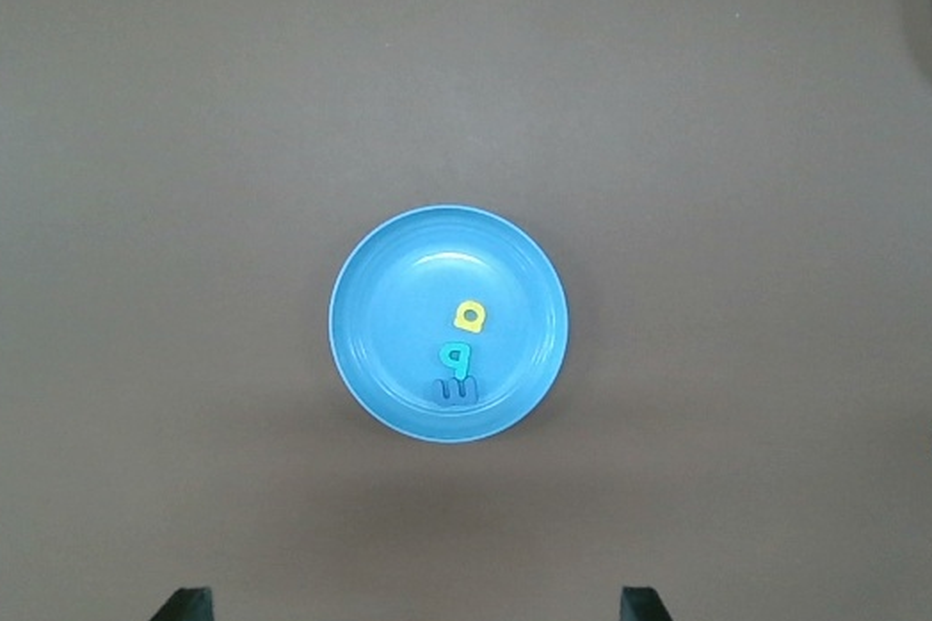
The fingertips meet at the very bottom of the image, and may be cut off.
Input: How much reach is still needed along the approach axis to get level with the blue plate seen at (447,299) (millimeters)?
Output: ~425 mm
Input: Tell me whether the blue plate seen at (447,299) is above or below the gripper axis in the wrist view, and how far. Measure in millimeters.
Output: Up: 61 mm
